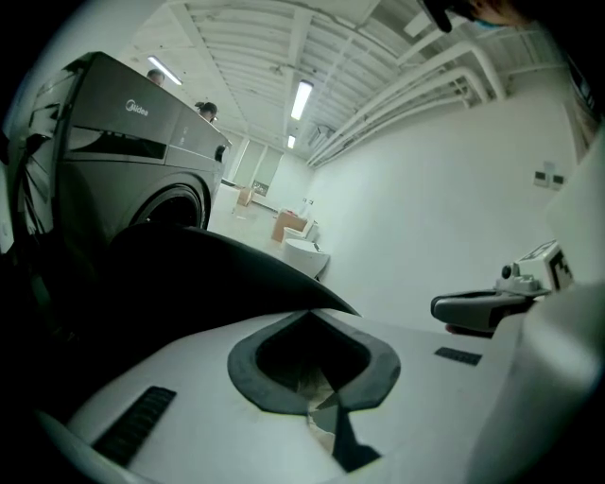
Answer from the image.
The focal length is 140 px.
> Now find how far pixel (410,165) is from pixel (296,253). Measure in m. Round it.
Roughly 1.68 m.
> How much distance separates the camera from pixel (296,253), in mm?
Its depth is about 1846 mm.
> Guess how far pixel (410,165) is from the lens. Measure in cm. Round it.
Around 118 cm.
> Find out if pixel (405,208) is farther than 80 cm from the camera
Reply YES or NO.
YES
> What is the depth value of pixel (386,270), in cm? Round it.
113 cm.
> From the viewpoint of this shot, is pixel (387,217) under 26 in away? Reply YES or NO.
NO
